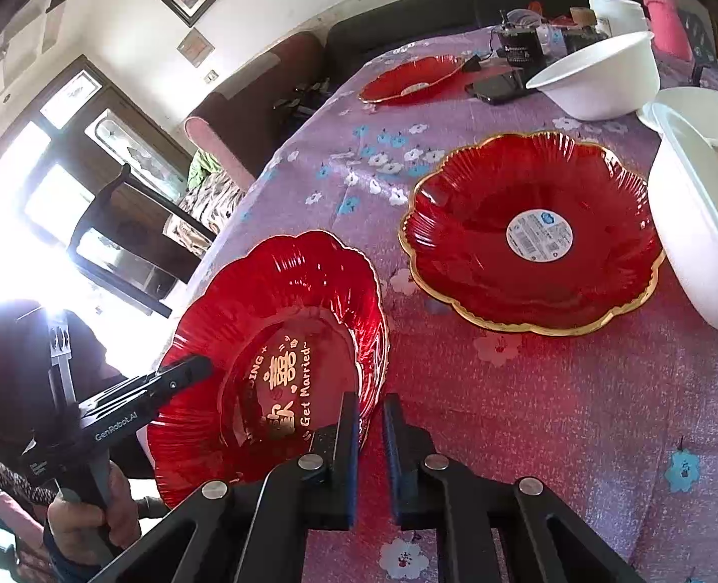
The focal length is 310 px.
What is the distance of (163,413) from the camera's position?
0.607 feet

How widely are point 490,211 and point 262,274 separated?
17.2cm

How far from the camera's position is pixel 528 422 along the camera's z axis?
0.390ft

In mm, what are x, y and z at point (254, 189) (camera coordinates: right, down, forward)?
(-153, -152, 420)

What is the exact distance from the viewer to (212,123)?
3.568ft

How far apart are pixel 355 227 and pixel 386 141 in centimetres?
13.3

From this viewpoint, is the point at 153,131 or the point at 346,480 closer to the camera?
the point at 346,480

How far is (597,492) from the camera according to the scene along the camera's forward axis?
82mm

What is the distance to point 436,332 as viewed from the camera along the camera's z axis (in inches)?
6.77

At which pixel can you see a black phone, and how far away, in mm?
[500,87], 271 mm

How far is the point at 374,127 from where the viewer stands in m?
0.351

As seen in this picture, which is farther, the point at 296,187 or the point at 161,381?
the point at 296,187

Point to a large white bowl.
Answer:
[706,245]

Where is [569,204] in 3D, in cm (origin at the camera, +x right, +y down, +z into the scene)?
(14.0, -6.2, 16.7)

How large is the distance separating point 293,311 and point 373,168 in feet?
0.548

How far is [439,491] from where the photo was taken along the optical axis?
0.065 meters

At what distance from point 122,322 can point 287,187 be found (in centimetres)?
359.7

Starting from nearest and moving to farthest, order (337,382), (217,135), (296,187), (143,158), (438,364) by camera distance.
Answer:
(438,364) → (337,382) → (296,187) → (217,135) → (143,158)

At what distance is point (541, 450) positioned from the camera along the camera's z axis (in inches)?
4.25
